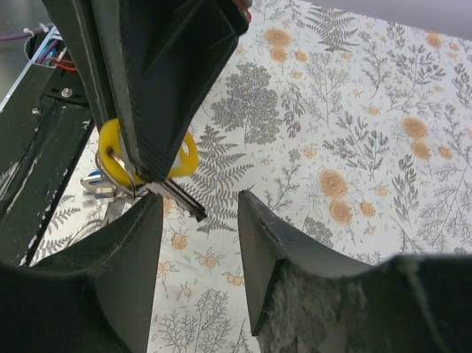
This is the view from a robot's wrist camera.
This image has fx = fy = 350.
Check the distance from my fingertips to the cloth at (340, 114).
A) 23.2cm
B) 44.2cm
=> B
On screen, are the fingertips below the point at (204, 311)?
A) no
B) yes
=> A
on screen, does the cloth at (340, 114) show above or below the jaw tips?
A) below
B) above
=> B
